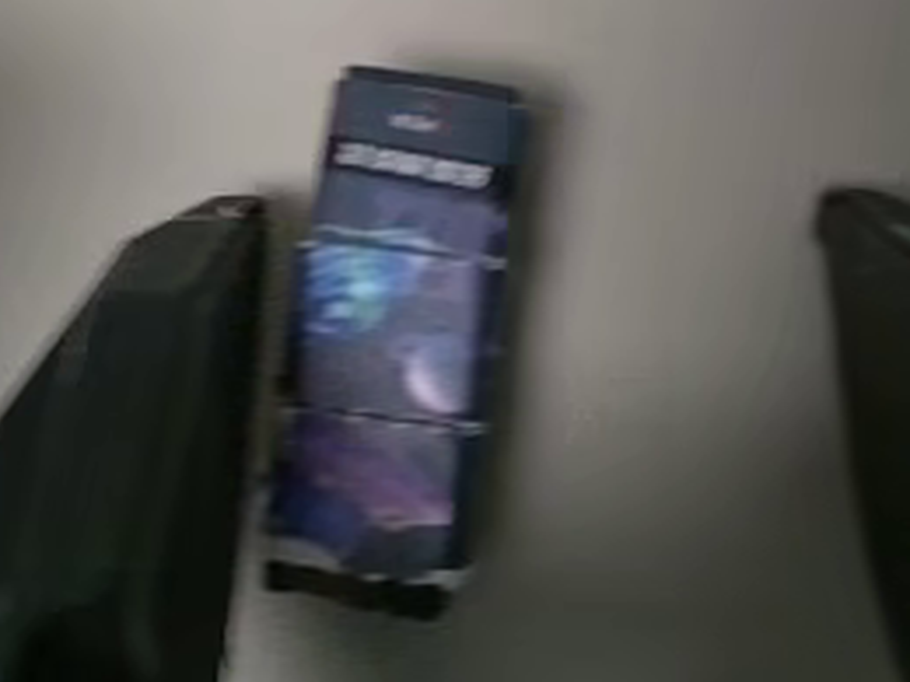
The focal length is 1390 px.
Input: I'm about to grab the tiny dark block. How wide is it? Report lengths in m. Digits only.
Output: 0.018
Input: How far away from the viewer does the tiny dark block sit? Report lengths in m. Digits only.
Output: 0.112
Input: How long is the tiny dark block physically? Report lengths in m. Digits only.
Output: 0.042
